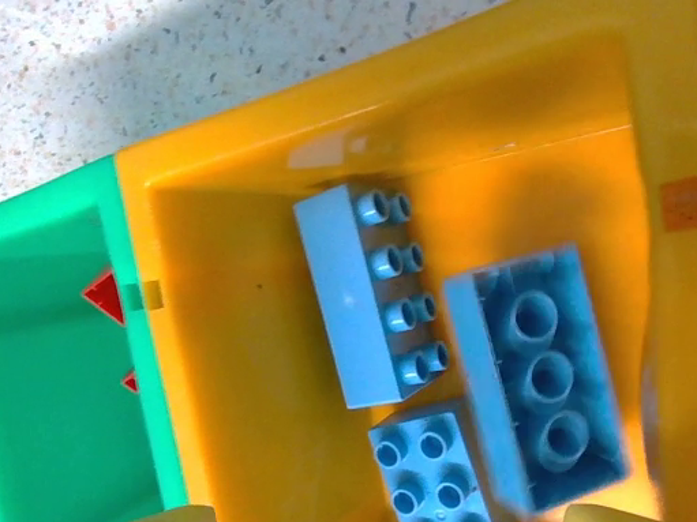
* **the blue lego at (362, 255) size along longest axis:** 6.2 centimeters
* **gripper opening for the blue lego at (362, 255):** 3.1 centimeters
